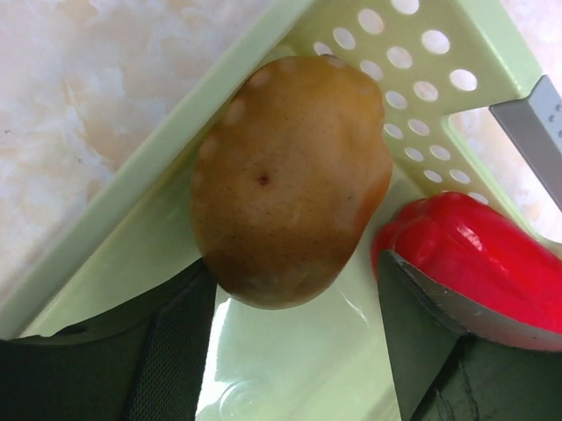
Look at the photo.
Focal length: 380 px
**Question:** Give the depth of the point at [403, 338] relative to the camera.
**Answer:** 109 millimetres

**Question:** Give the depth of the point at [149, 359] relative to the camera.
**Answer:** 81 millimetres

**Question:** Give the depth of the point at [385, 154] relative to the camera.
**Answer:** 135 millimetres

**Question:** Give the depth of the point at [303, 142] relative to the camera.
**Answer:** 115 millimetres

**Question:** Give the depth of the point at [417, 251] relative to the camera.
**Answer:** 149 millimetres

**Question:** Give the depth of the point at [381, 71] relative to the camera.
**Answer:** 129 millimetres

